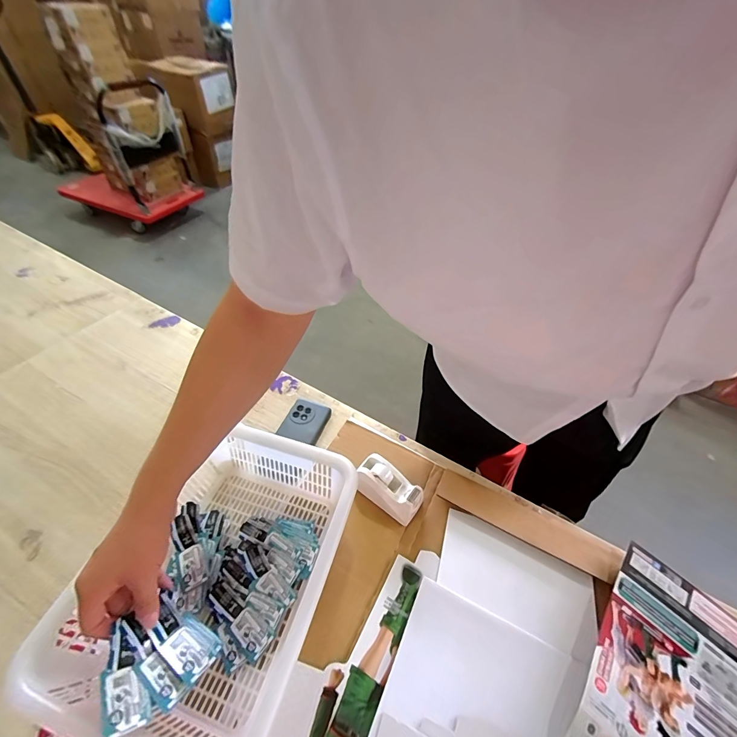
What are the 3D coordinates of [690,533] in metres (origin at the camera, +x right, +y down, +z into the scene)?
(1.325, 0.679, 1.457)

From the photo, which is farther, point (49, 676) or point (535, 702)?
point (535, 702)

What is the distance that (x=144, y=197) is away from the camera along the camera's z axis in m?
2.337

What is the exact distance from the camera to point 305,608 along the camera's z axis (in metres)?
0.392

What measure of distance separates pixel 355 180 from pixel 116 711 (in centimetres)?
51.2

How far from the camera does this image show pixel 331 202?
23.3cm

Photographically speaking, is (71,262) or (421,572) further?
(71,262)

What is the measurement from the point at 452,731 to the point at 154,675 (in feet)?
1.098

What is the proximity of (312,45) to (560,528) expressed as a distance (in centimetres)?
66.7

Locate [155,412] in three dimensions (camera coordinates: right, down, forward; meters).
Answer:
(-0.415, 0.087, 0.691)

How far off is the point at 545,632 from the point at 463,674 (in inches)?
5.00

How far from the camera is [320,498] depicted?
1.893 ft

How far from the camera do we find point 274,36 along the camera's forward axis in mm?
183

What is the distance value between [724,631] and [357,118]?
73.3cm

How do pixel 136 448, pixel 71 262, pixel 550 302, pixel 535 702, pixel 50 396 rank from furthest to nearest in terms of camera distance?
pixel 71 262, pixel 50 396, pixel 136 448, pixel 535 702, pixel 550 302

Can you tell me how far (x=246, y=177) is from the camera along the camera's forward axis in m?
0.274

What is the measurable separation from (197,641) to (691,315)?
57.4 cm

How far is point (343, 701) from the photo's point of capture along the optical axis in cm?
42.3

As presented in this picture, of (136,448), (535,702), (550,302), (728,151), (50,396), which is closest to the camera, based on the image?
(728,151)

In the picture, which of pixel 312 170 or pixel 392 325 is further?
pixel 392 325

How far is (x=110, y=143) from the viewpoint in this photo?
2.008 m

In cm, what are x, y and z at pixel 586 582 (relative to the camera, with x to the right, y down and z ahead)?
(31.8, 31.1, 51.6)

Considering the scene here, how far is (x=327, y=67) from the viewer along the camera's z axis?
187 mm
